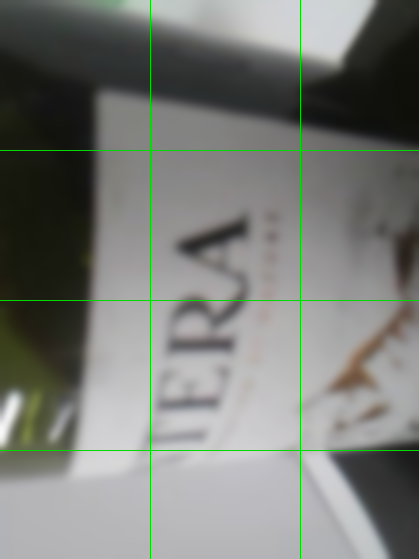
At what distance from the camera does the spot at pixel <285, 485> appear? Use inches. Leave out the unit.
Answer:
15.4
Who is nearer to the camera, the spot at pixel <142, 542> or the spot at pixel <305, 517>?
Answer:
spot at pixel <142, 542>
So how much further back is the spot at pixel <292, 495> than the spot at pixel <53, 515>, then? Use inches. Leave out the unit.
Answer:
3.3
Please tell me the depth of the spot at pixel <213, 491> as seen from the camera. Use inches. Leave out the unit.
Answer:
14.6
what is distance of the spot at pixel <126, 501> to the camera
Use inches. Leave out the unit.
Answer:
13.0
